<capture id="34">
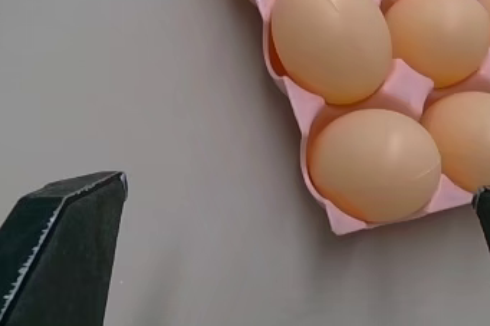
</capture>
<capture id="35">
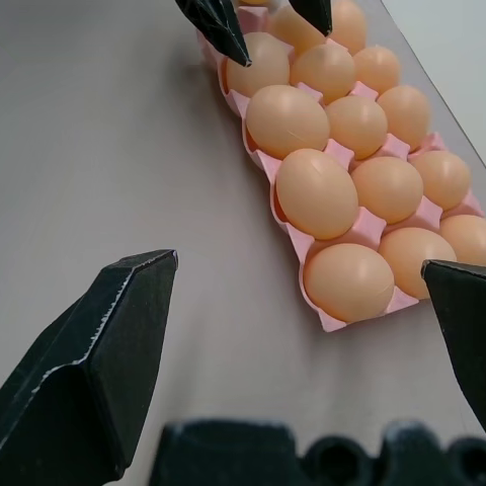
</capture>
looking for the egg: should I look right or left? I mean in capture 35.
right
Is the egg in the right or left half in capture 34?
right
